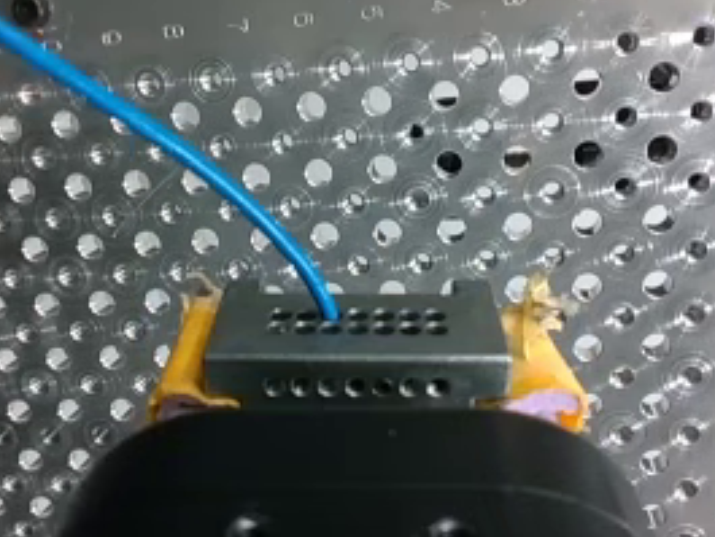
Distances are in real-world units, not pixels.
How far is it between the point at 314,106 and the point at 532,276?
86 millimetres

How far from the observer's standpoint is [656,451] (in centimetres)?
26.4

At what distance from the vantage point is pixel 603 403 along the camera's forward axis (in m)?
0.262

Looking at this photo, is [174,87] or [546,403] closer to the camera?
[546,403]

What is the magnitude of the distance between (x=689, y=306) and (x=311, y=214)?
0.394 ft

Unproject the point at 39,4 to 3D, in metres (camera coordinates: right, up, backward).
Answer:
(-0.097, 0.081, -0.248)

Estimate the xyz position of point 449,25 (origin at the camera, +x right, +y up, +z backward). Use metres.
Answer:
(0.026, 0.070, -0.234)

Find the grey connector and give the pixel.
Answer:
(352, 338)

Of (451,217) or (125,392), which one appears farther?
(125,392)

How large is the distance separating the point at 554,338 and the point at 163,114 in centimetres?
14.3

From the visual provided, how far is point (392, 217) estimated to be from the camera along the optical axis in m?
0.254

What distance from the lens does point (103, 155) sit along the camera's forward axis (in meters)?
0.263

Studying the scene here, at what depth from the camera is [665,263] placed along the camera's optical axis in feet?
0.804

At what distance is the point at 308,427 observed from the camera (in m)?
0.089

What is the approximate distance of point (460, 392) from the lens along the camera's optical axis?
0.117 metres

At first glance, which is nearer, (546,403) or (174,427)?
(174,427)

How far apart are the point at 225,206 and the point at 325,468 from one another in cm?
18.7

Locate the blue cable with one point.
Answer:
[192, 160]

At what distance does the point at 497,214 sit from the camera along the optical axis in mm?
249
